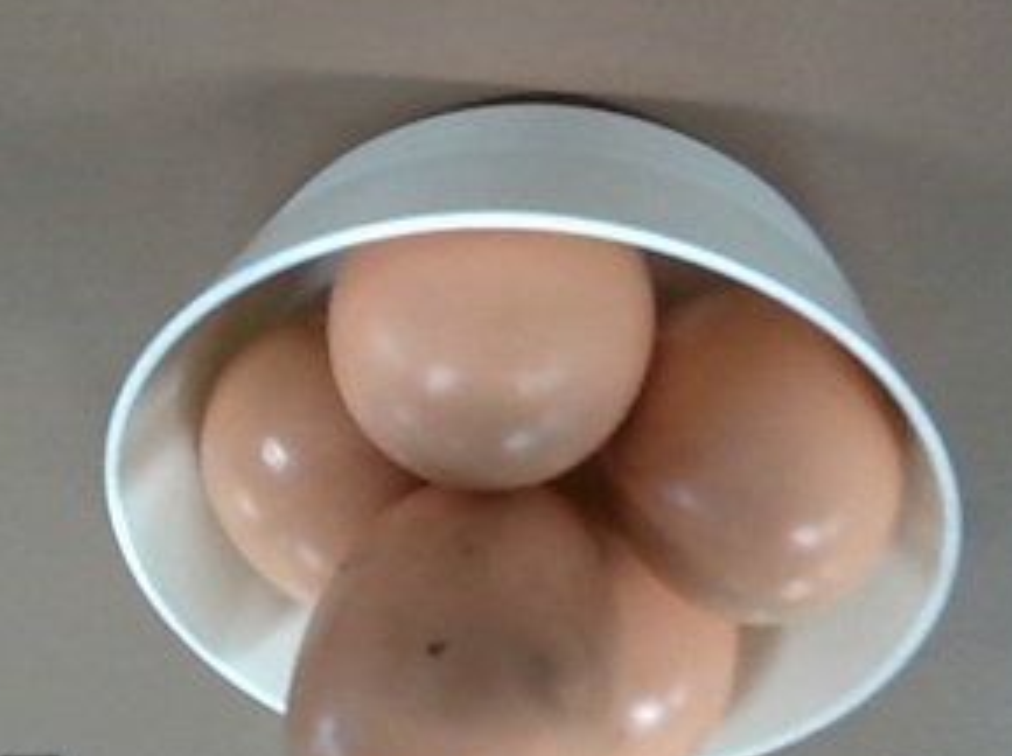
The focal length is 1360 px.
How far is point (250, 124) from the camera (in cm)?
20.1
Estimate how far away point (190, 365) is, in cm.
19.0
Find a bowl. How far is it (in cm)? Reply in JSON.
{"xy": [838, 302], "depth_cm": 17.6}
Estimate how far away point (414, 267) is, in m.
0.16
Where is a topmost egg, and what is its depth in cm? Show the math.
Position in the image: (456, 691)
Edge pixels: (292, 688), (609, 720)
Apparent size = √((609 − 292)² + (720 − 688)²) = 319 px
True size ≈ 3.9 cm
Depth = focal length × true size ÷ apparent size = 1360 × 3.9 ÷ 319 = 16.6 cm
